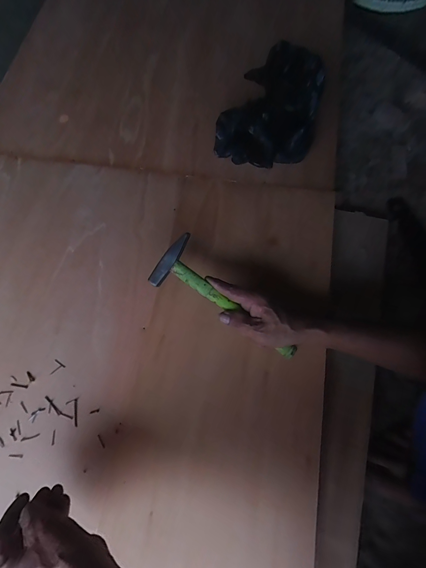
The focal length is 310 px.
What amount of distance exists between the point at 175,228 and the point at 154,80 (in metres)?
0.39

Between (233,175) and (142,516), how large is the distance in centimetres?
54.7

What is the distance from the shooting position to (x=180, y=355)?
47.6 centimetres

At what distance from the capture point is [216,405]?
1.502 feet

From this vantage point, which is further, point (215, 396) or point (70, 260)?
point (70, 260)

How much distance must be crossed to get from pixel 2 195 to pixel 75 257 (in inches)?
8.20

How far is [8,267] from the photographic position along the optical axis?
534 mm

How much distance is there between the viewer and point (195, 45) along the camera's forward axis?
2.242 ft

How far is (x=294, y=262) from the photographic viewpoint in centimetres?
52.2

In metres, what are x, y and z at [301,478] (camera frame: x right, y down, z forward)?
(0.120, 0.264, 0.421)

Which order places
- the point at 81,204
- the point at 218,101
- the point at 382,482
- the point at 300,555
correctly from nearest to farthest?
the point at 300,555, the point at 382,482, the point at 81,204, the point at 218,101

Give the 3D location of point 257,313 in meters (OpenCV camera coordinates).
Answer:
(0.061, 0.041, 0.427)

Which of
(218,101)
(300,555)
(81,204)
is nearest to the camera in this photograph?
(300,555)

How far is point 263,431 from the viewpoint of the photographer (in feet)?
1.46

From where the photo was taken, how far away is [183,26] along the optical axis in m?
0.72

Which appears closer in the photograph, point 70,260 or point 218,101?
point 70,260

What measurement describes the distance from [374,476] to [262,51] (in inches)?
31.55

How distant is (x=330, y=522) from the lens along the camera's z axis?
41.4cm

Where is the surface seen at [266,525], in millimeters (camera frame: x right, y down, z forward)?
(70, 316, 406)

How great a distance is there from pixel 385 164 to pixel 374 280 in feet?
0.87

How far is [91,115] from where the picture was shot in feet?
2.13

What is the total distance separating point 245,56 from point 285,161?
0.969 feet

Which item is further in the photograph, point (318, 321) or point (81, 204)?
point (81, 204)
